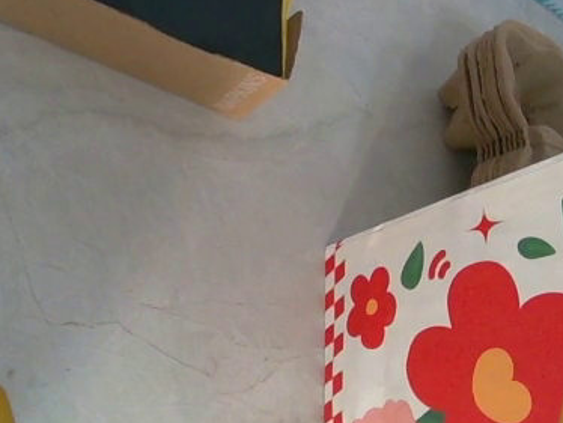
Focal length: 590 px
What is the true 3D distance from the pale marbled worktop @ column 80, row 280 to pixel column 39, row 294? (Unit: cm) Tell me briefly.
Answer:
~2.1 cm
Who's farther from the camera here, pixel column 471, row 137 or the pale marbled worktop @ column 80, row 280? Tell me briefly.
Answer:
Pixel column 471, row 137 is the more distant one.
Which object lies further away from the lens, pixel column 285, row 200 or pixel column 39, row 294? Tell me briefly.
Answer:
Pixel column 285, row 200 is further away.
